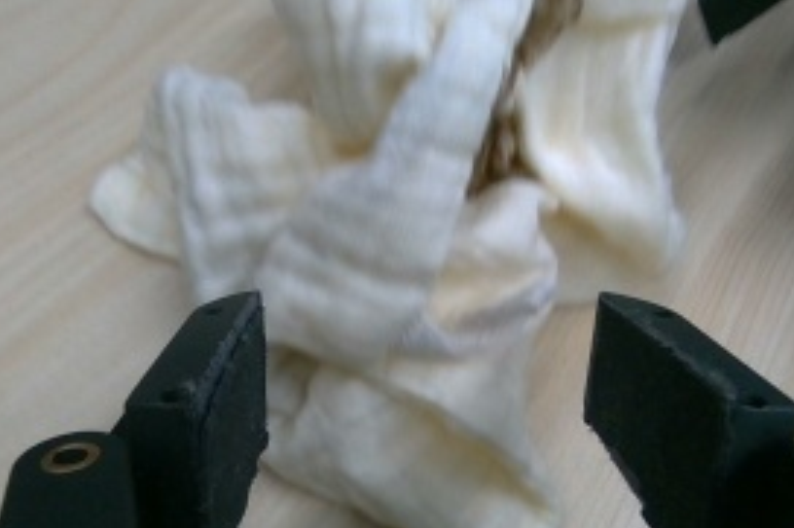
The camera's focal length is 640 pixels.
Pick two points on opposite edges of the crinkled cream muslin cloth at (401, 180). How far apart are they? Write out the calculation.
Physical span ≈ 12.8 cm
Edges: (163, 78), (633, 279)
Span in pixels = √((633 - 163)² + (279 - 78)²) = 511 px
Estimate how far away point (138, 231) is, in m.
0.165
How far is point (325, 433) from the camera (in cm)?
13.5
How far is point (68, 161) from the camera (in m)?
0.176
